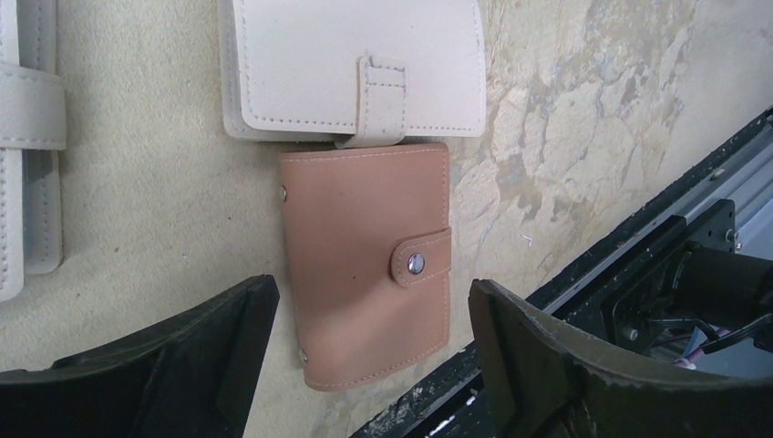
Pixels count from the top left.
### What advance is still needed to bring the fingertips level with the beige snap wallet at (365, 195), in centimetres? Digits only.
3.5

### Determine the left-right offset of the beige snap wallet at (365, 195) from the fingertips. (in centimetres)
left by 0.3

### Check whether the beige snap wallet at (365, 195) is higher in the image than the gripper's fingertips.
yes

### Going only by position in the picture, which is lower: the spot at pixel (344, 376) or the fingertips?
the spot at pixel (344, 376)

